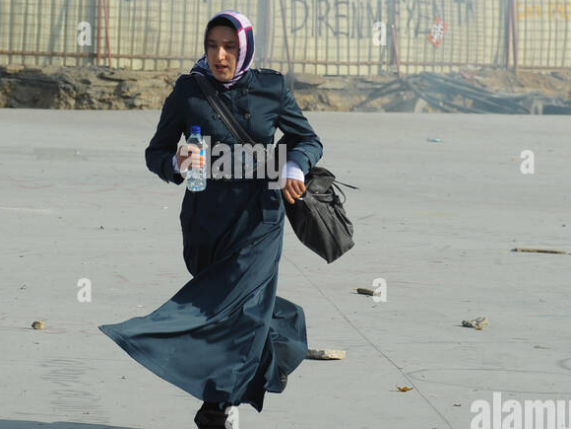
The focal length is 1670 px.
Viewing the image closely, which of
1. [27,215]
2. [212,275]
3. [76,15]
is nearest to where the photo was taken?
[212,275]

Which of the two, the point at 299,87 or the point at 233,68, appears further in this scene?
the point at 299,87

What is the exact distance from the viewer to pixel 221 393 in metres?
5.74

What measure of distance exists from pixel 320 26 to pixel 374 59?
1104 mm

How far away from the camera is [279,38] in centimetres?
2538

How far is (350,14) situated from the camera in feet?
85.1

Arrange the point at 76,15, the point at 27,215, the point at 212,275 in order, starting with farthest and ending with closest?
the point at 76,15, the point at 27,215, the point at 212,275

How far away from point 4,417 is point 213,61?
5.20 feet

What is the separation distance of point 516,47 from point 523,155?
1007 cm

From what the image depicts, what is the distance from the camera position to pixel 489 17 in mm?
27262

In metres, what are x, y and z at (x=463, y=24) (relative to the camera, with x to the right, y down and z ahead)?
(2.86, -3.06, 26.97)

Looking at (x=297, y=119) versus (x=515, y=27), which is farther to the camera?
(x=515, y=27)

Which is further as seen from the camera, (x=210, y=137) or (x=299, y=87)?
(x=299, y=87)

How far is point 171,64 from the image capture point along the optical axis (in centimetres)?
2490

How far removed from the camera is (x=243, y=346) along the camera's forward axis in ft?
19.2

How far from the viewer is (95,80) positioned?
23359mm

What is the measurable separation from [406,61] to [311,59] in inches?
69.8

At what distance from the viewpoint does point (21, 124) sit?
1938 cm

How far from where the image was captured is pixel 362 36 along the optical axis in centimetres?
2609

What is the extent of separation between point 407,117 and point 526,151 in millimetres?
4766

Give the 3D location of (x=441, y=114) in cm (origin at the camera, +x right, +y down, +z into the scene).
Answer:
(220, -140, 2362)

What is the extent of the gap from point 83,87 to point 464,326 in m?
15.3

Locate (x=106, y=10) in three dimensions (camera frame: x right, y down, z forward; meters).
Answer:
(-2.61, -2.98, 24.33)
